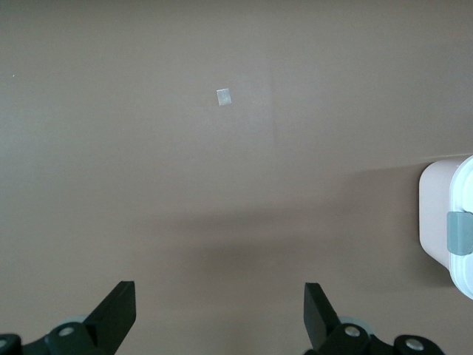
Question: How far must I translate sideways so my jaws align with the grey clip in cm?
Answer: right: 33.7

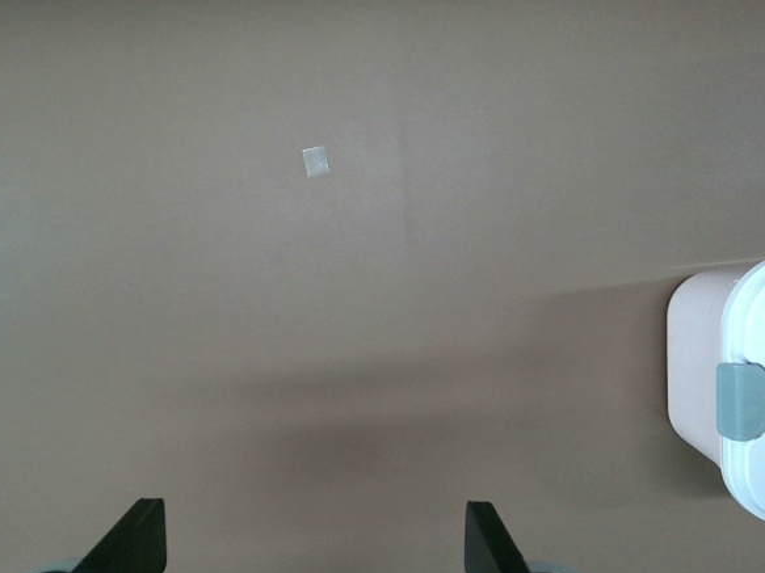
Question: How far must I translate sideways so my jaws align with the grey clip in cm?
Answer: right: 33.5

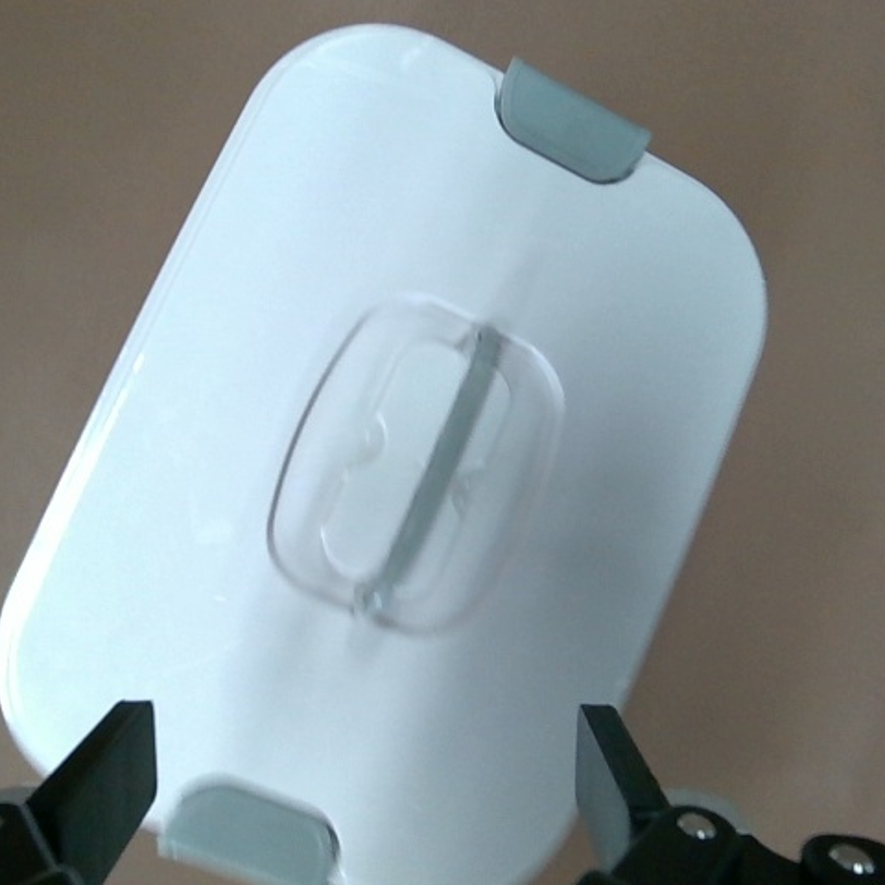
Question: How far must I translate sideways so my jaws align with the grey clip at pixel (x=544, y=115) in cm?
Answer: right: 6.3

